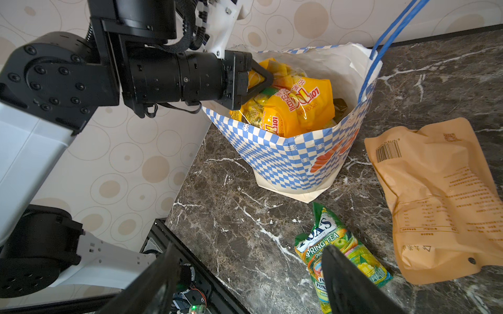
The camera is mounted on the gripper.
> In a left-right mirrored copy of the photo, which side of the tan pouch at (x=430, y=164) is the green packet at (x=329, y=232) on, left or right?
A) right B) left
A
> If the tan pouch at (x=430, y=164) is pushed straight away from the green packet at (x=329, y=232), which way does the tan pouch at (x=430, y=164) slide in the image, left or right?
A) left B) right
B
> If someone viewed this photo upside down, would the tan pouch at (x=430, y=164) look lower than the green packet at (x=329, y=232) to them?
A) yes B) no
A
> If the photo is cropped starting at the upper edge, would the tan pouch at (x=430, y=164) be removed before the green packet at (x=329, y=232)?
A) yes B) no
A
